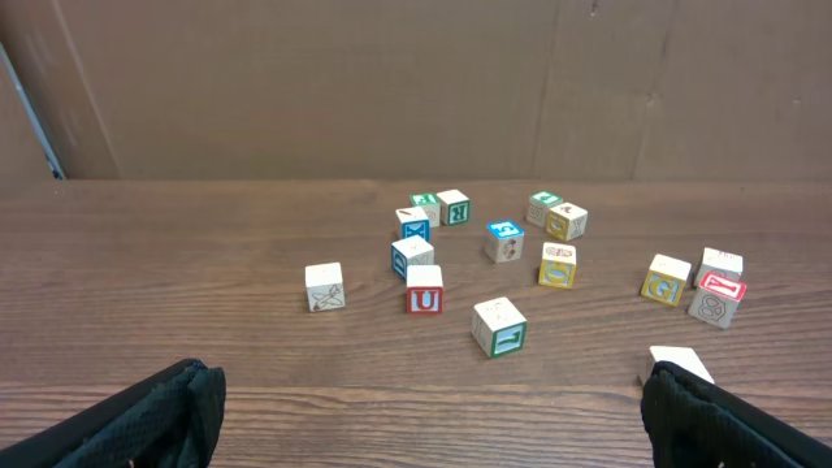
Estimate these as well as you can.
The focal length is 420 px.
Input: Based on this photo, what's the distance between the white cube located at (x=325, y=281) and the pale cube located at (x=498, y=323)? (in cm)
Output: 14.7 cm.
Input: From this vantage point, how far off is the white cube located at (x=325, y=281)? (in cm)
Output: 35.7 cm.
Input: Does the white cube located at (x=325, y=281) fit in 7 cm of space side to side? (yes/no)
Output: Yes.
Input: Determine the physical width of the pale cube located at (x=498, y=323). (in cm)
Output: 4.2 cm.
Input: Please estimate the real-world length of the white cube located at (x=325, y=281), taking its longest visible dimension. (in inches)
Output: 1.6 in.
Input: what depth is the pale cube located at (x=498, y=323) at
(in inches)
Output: 12.3 in.
